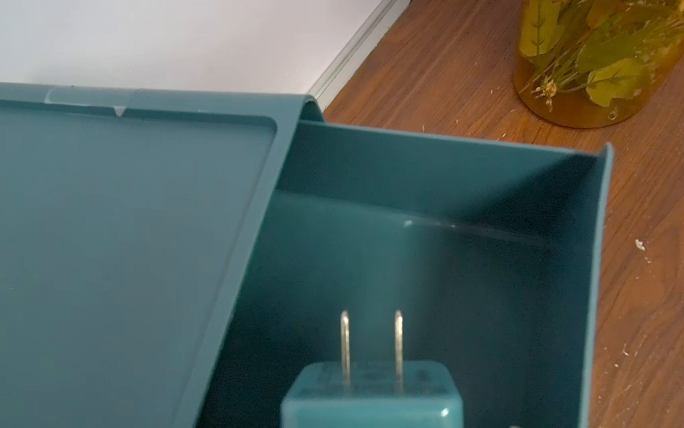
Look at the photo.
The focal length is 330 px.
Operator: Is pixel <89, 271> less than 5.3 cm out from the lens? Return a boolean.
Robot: false
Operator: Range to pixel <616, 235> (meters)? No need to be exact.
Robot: 0.27
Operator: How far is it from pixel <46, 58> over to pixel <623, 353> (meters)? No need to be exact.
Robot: 0.47
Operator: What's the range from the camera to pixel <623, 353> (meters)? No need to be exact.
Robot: 0.23
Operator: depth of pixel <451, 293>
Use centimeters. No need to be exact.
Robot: 15
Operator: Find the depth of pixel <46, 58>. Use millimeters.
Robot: 266
